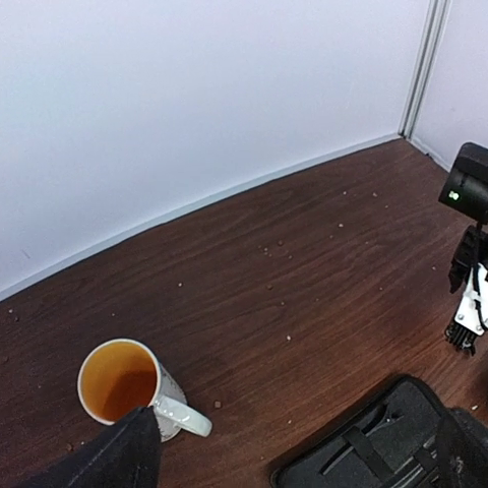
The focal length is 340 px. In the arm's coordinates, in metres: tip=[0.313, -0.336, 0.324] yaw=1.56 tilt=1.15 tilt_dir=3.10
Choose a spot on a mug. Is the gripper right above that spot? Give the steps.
Mug: pixel (122, 376)
Where the gripper would land: (279, 484)
Error right in the picture ≈ -0.179 m
Error up in the picture ≈ 0.093 m
Picture right, in the arm's axes = (cos(yaw), sin(yaw)) = (cos(1.56), sin(1.56)) = (0.011, 1.000)
Picture up, in the arm's axes = (-sin(yaw), cos(yaw)) = (-1.000, 0.011)
Move = error right * picture right + error up * picture up = -0.179 * (0.011, 1.000) + 0.093 * (-1.000, 0.011) = (-0.095, -0.178) m
Goal = tip + move = (0.313, -0.336) + (-0.095, -0.178) = (0.218, -0.514) m
Distance to move = sqrt((-0.095)^2 + (-0.178)^2) = 0.202 m
Lined up (within 0.02 m)? 0.202 >= 0.02, so no
